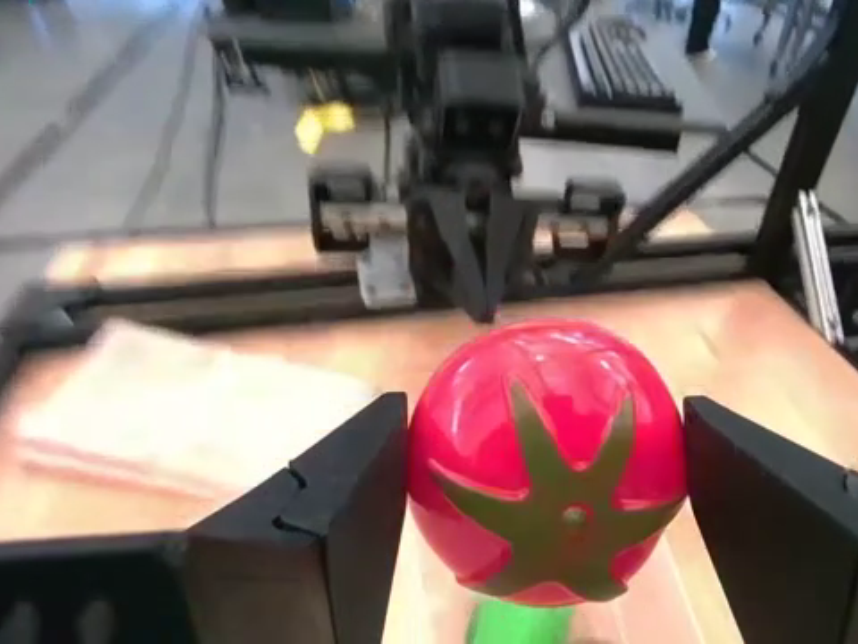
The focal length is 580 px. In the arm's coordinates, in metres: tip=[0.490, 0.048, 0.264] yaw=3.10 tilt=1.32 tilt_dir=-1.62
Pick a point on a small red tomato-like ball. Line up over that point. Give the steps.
Small red tomato-like ball: pixel (546, 428)
Where the gripper would land: (558, 429)
Error right in the image ≈ -0.004 m
Error up in the image ≈ -0.011 m
Image right, in the arm's axes = (cos(yaw), sin(yaw)) = (cos(3.10), sin(3.10)) = (-0.999, 0.042)
Image up, in the arm's axes = (-sin(yaw), cos(yaw)) = (-0.042, -0.999)
Move = error right * image right + error up * image up = -0.004 * (-0.999, 0.042) + (-0.011) * (-0.042, -0.999) = (0.004, 0.011) m
New position = tip + move = (0.490, 0.048) + (0.004, 0.011) = (0.494, 0.059) m
Length of the move = sqrt(0.004^2 + 0.011^2) = 0.012 m
Lined up already (within 0.02 m)? 0.012 < 0.02, so yes
